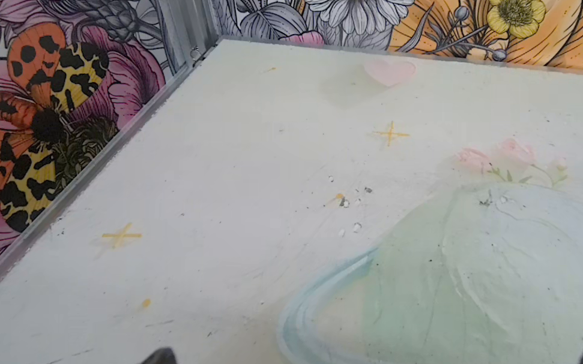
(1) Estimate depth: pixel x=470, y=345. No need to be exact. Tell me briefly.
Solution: 8 inches, roughly.
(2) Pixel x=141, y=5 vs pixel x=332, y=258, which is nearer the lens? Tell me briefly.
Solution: That would be pixel x=332, y=258.
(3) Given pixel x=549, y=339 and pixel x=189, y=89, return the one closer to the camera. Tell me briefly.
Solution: That's pixel x=549, y=339.
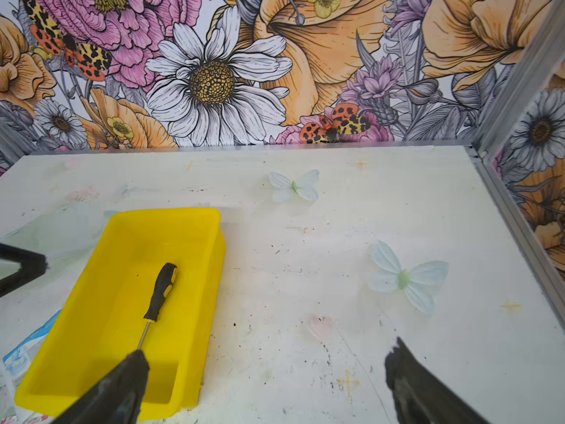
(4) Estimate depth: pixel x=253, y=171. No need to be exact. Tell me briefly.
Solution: 21 inches, roughly.
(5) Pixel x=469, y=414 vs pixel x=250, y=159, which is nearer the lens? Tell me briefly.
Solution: That would be pixel x=469, y=414.
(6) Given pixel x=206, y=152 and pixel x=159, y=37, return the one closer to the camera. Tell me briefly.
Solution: That's pixel x=159, y=37.
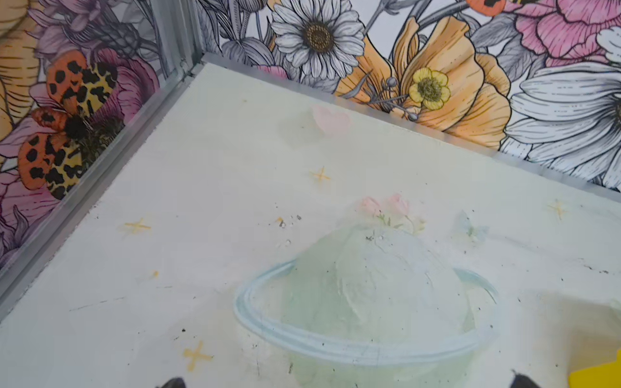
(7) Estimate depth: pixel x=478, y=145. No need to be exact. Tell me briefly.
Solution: 19 inches, roughly.
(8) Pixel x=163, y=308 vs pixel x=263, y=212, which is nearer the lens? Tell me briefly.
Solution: That would be pixel x=163, y=308.
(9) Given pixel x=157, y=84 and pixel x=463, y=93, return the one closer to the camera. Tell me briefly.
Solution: That's pixel x=463, y=93.
